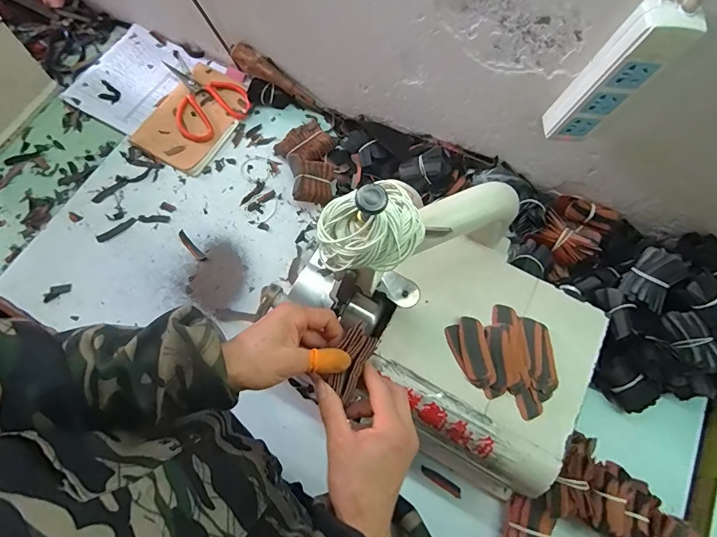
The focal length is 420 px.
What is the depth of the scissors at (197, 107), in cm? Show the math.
Edge pixels: (176, 108), (251, 108)
Actual size parallel to the image plane ≈ 13.9 cm
Size in pixels = 251 - 176 = 75 px
Depth = focal length × actual size / size in pixels = 420 × 13.9 / 75 = 77.8 cm
